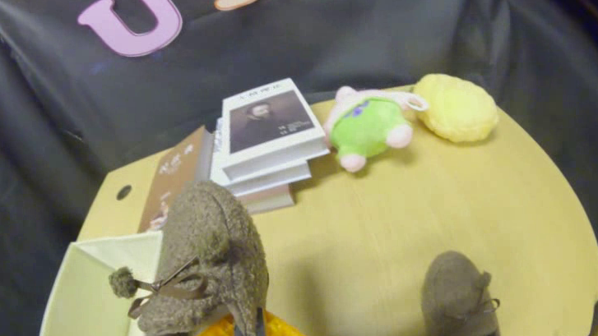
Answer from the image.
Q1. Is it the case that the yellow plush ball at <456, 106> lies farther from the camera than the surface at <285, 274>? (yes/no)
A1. Yes

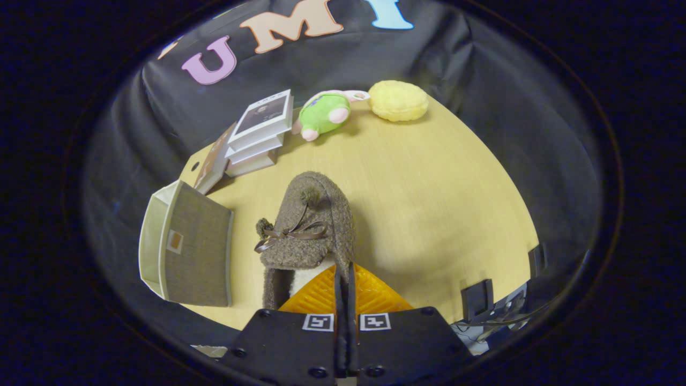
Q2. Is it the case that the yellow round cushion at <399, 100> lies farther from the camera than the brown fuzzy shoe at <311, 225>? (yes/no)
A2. Yes

